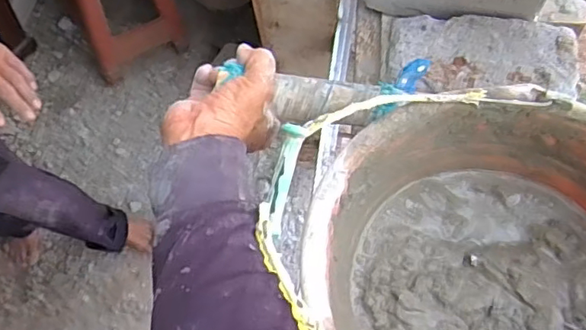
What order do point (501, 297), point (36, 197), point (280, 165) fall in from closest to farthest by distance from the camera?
point (280, 165), point (501, 297), point (36, 197)

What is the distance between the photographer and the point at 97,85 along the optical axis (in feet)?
7.000

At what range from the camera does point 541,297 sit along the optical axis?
1.465 feet

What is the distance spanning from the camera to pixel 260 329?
0.359 m

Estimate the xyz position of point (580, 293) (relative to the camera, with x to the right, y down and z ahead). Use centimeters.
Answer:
(22.6, 10.1, 44.8)

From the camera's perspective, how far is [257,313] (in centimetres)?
36.8

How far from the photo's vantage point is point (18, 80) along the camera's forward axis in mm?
871

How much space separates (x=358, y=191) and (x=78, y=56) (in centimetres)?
198.9

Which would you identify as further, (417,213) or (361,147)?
(417,213)

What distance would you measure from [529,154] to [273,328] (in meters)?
0.255

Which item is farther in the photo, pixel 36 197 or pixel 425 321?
pixel 36 197

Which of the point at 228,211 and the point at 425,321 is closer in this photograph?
the point at 228,211

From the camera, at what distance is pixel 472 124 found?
17.58 inches

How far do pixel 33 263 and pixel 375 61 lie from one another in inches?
65.22

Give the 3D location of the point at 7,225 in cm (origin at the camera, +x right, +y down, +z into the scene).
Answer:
(-89.6, 18.9, 187.2)

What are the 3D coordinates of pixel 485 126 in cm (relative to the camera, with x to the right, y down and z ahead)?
(15.2, -3.0, 44.6)

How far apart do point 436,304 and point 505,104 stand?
0.545ft

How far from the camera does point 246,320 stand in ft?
1.182

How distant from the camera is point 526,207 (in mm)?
485

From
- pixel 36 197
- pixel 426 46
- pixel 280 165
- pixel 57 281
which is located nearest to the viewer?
pixel 280 165

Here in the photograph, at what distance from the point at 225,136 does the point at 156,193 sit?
0.218 feet

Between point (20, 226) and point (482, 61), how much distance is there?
5.705ft

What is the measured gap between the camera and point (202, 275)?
0.376 meters
